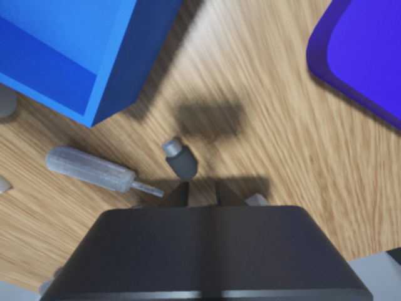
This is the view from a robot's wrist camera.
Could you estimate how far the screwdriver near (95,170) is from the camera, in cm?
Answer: 13cm.
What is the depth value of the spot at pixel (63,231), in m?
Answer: 0.20m.
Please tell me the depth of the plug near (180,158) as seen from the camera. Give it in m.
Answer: 0.13m.
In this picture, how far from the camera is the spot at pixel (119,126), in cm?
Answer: 13cm.
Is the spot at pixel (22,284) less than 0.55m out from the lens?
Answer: Yes.
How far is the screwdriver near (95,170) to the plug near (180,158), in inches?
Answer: 3in.
